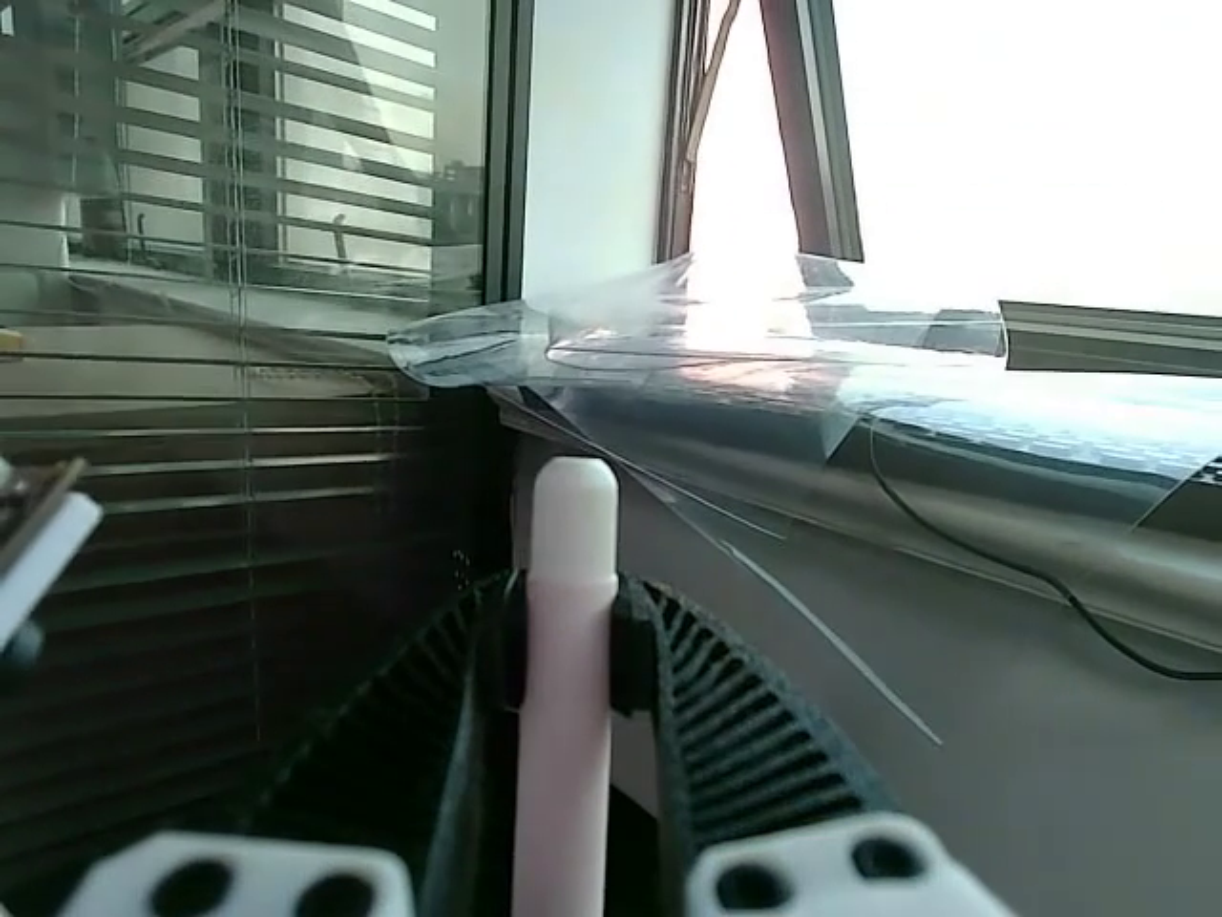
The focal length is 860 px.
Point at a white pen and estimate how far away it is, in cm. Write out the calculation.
Position in the image: (568, 717)
Edge pixels: (526, 686), (608, 689)
Span in the image = sqrt((608 - 526)^2 + (689 - 686)^2) = 82 px
Physical span: about 1.2 cm
Distance = focal length * physical span / span in the image = 860 * 1.2 / 82 = 12.6 cm
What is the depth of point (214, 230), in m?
0.484
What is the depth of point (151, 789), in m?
0.522
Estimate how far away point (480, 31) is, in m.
0.544
